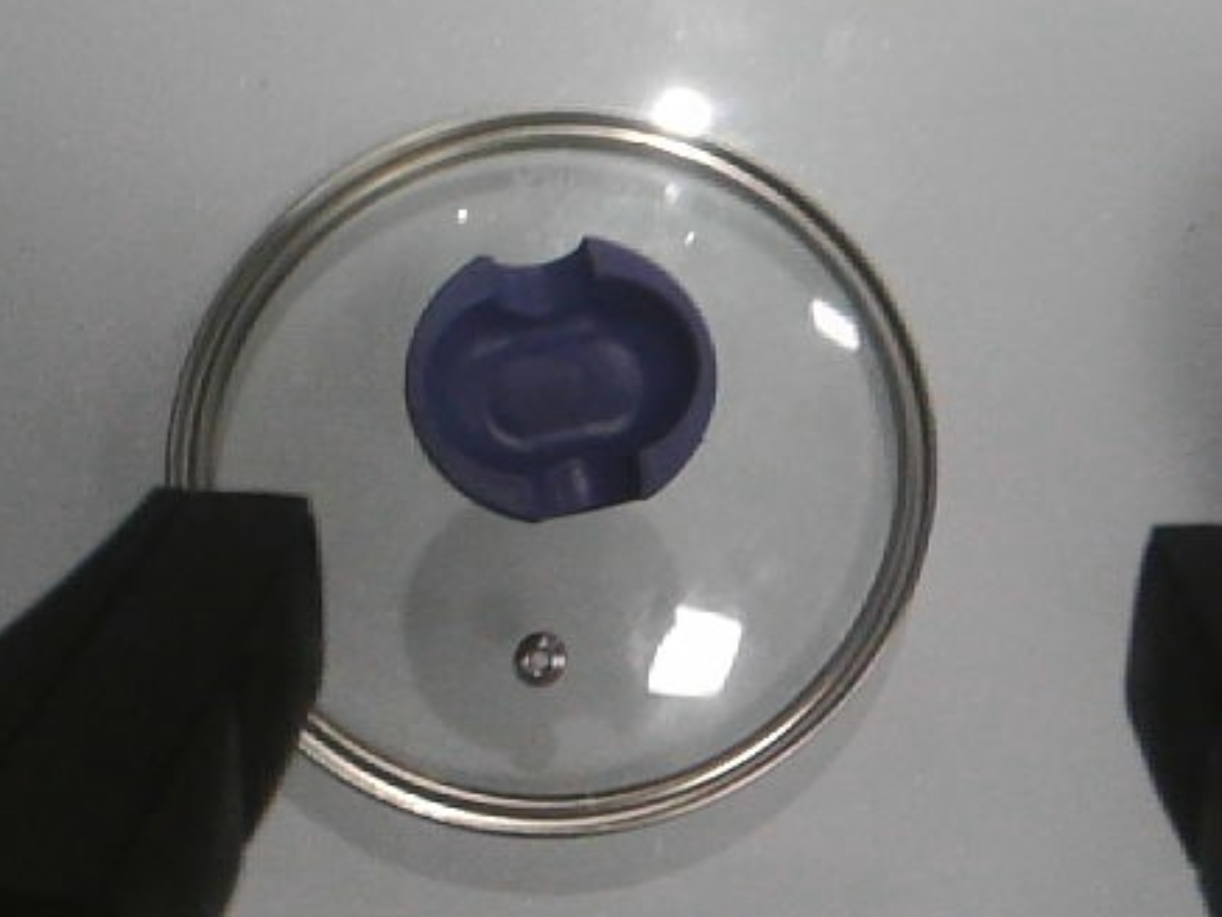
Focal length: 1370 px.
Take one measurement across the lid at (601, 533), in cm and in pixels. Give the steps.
Actual size ≈ 17.2 cm
Edge pixels: (406, 138), (729, 790)
Size in the image = √((729 − 406)² + (790 − 138)²) = 728 px
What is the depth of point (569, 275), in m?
0.281
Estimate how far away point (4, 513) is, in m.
0.306
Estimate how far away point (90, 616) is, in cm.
9.5
